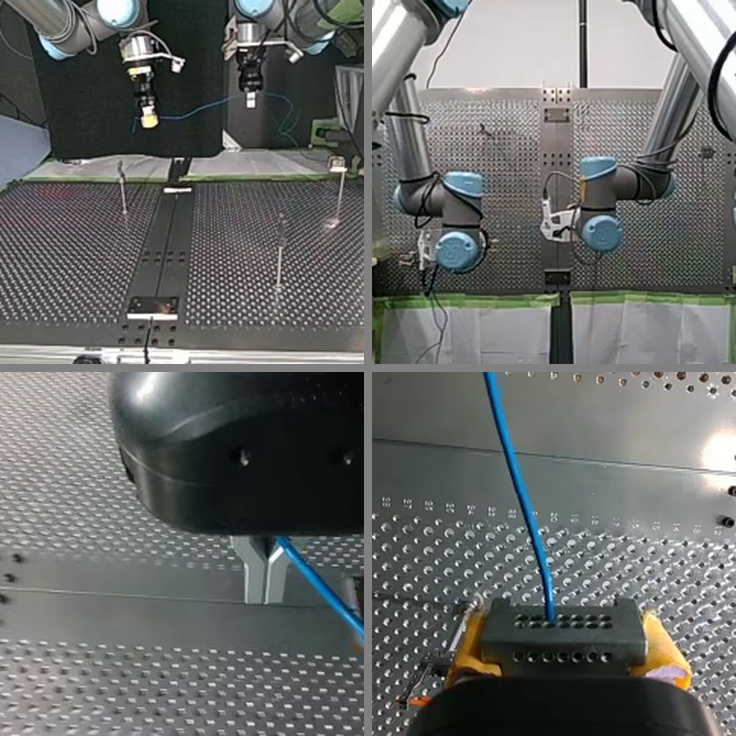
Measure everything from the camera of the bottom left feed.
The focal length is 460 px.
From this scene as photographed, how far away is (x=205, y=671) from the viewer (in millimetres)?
487

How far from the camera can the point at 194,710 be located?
0.458 meters

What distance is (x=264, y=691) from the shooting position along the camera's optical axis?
0.474 meters

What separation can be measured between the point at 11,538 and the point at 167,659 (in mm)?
260

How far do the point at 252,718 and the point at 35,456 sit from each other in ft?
1.629

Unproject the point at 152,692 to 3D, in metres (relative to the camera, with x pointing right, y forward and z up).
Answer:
(-0.030, 0.471, -0.141)

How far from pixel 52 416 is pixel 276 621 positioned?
1.666 ft

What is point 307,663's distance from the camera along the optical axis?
0.496 meters

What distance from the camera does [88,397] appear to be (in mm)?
833

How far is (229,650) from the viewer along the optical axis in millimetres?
505

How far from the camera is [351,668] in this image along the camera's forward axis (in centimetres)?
49.3

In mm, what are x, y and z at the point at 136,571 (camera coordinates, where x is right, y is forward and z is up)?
(-56, 576, -22)

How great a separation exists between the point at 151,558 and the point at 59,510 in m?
0.147

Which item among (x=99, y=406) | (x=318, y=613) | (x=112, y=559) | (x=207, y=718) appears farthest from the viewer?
(x=99, y=406)

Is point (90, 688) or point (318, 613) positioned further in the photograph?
point (318, 613)

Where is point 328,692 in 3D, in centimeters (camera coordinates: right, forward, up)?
(15.5, 47.4, -14.8)

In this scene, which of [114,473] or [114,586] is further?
[114,473]

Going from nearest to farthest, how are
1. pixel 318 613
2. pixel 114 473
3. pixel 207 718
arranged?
1. pixel 207 718
2. pixel 318 613
3. pixel 114 473

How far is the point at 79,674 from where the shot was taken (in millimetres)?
482

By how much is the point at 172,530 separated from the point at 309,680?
0.877ft

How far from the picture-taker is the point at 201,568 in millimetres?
582

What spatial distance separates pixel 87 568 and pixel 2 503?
6.49 inches
